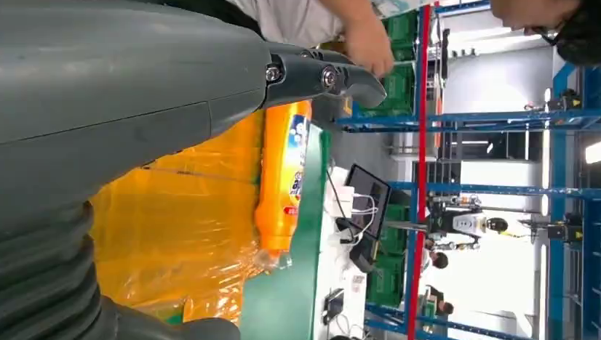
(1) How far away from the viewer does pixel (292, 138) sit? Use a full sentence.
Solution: Pixel (292, 138) has a depth from the camera of 467mm.
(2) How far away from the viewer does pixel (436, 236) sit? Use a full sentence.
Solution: Pixel (436, 236) has a depth from the camera of 3150mm.
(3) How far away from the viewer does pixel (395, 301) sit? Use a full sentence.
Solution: Pixel (395, 301) has a depth from the camera of 2037mm.
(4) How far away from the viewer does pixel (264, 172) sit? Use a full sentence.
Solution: Pixel (264, 172) has a depth from the camera of 476mm.
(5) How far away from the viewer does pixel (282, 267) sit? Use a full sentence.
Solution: Pixel (282, 267) has a depth from the camera of 589mm.
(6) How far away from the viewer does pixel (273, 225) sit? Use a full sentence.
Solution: Pixel (273, 225) has a depth from the camera of 483mm.
